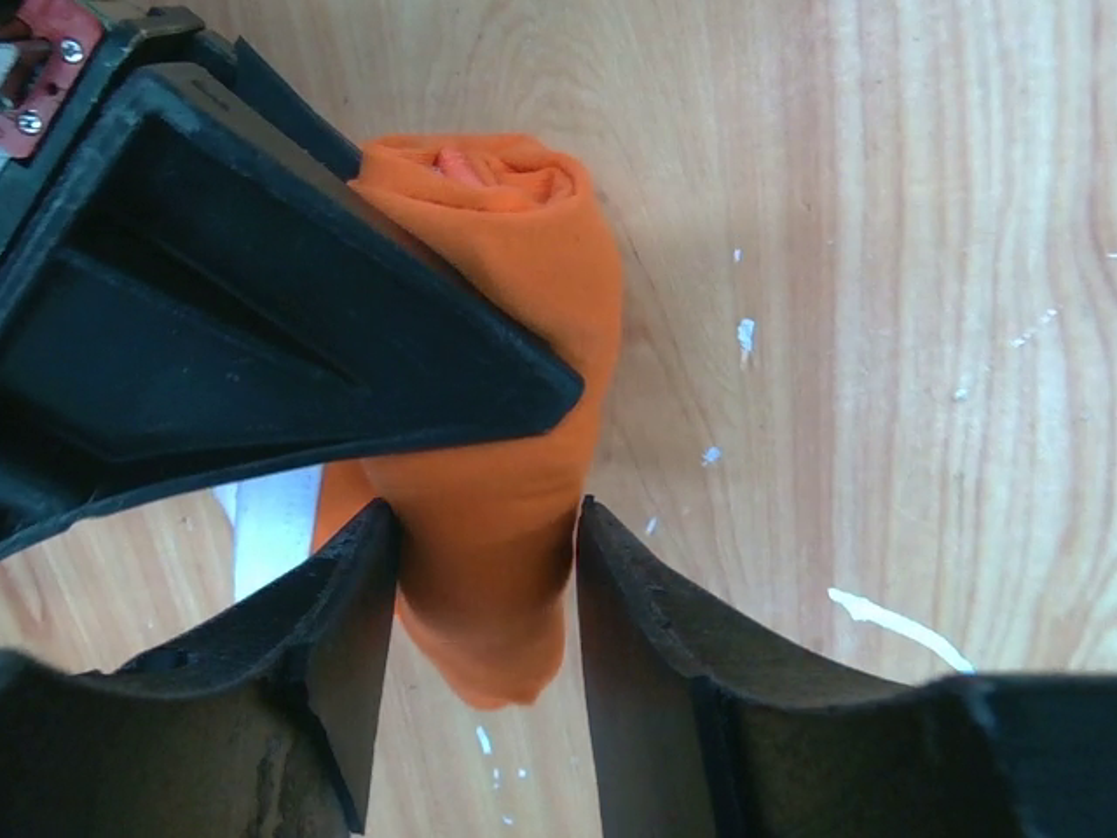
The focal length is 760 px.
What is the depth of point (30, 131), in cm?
8.6
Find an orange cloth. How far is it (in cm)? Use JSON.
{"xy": [489, 196], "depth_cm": 11.8}
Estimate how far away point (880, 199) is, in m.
0.13
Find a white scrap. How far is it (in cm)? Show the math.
Location: (864, 610)
Edges: (828, 593), (971, 662)
Size in the image = sqrt((971 - 828)^2 + (662 - 593)^2) = 159 px
True size ≈ 3.2 cm
Distance from the camera = focal length * true size / size in the image = 760 * 3.2 / 159 = 15.3 cm
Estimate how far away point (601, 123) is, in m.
0.14
